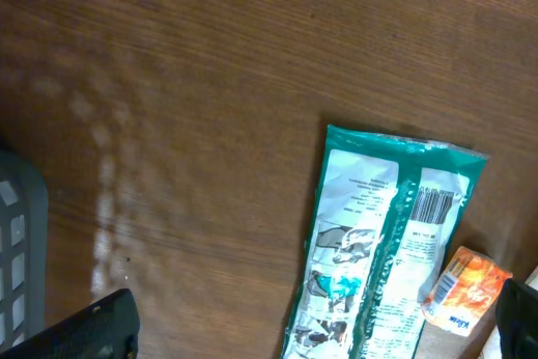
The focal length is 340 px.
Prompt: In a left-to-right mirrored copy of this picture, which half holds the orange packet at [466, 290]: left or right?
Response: Left.

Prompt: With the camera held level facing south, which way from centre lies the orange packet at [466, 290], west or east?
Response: West.

